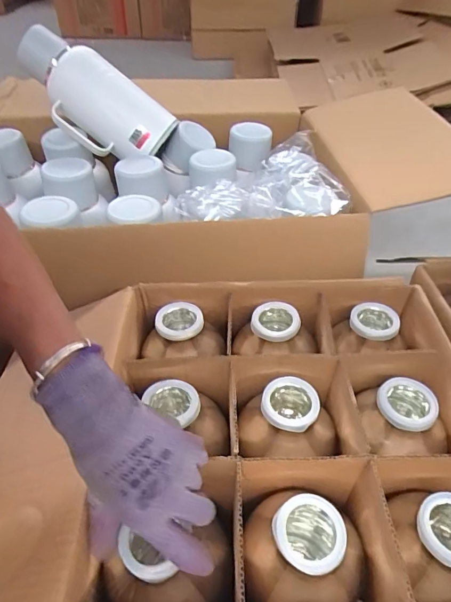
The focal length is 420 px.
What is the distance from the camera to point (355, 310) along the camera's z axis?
52.0cm

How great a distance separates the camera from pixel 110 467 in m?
0.298

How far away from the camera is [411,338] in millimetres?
529

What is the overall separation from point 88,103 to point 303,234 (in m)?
0.475

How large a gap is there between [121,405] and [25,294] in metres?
0.111

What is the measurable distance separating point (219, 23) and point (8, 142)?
215.6cm

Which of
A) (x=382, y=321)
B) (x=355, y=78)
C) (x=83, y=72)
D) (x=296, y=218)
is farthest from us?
(x=355, y=78)

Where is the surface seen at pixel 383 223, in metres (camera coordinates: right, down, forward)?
(0.413, -0.201, 1.098)

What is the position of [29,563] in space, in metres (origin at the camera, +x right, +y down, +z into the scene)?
(-0.148, 0.197, 0.317)

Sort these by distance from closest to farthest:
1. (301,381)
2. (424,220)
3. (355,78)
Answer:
1. (301,381)
2. (424,220)
3. (355,78)

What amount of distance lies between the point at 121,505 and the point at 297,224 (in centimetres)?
43.4

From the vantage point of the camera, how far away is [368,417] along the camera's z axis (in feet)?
1.494

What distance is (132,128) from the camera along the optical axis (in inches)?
30.20

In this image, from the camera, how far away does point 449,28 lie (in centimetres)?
156.2

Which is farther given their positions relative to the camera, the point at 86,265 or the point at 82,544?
the point at 86,265

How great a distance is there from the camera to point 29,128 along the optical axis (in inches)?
34.05

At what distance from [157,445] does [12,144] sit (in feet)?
2.355

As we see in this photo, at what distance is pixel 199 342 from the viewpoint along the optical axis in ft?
1.732

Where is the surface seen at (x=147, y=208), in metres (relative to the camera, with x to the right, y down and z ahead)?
(-0.119, -0.142, 0.645)

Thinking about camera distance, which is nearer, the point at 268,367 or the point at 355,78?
the point at 268,367

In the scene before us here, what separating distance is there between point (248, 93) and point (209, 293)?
2.430 feet

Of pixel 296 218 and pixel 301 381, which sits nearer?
pixel 301 381

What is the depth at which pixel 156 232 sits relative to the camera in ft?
1.893
